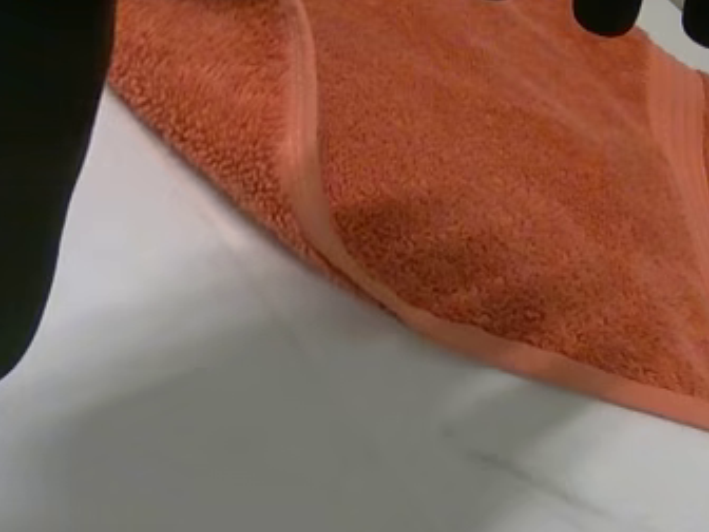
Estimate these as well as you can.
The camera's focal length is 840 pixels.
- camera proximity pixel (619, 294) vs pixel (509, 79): pixel (619, 294)
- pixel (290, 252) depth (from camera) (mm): 216
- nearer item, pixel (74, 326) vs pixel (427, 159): pixel (74, 326)
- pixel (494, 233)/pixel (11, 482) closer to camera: pixel (11, 482)
